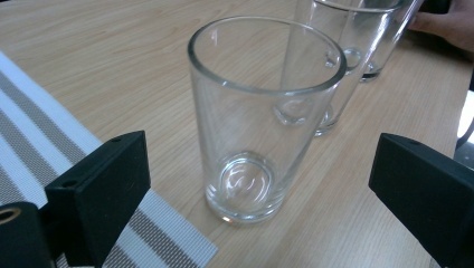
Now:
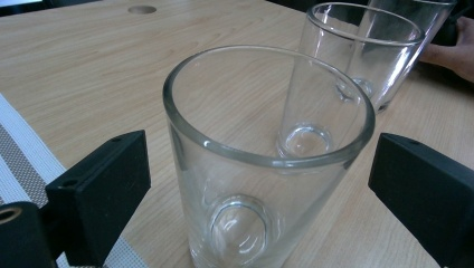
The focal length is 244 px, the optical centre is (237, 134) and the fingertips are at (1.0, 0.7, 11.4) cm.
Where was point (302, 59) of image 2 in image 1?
[296, 29]
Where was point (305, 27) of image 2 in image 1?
[299, 1]
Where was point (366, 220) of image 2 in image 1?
[354, 170]
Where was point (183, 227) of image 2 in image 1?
[199, 177]
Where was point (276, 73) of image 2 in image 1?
[274, 46]
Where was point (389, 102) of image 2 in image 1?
[381, 69]
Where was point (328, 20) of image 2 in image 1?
out of view
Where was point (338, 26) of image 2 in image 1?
out of view
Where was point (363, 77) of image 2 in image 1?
[355, 46]
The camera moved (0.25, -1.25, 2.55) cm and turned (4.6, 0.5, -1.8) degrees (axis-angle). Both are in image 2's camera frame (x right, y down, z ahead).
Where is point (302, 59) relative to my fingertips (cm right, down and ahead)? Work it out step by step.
In image 1: (296, 29)
Lens distortion: small
Without the rotation = (296, 29) rotated by (-4.6, -0.5, 1.8) degrees = (295, 53)
Disparity in x = 295 - 302 = -7 px, too small to triangulate
Estimated depth ≈ 10.5 cm
Right of the camera = (x - centre x) × depth / focal length = (302 - 237) × 10.5 / 244 = 2.8 cm
Down from the camera = (y - centre y) × depth / focal length = (59 - 134) × 10.5 / 244 = -3.2 cm
From the fingertips = (right, down, depth) - fingertips = (2.8, -3.2, 10.5) - (1.0, 0.7, 11.4) = (1.8, -3.9, -0.9) cm
Would closing now pinch that exact spot? no
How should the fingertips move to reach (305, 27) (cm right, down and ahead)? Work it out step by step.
In image 1: (299, 1)
Lens distortion: small
Without the rotation = (299, 1) rotated by (-4.6, -0.5, 1.8) degrees = (298, 28)
Disparity in x = 298 - 305 = -7 px, too small to triangulate
Estimated depth ≈ 13.5 cm
Right of the camera = (x - centre x) × depth / focal length = (305 - 237) × 13.5 / 244 = 3.8 cm
Down from the camera = (y - centre y) × depth / focal length = (27 - 134) × 13.5 / 244 = -5.9 cm
From the fingertips = (right, down, depth) - fingertips = (3.8, -5.9, 13.5) - (1.0, 0.7, 11.4) = (2.8, -6.6, 2.1) cm
Would closing now pinch that exact spot? no
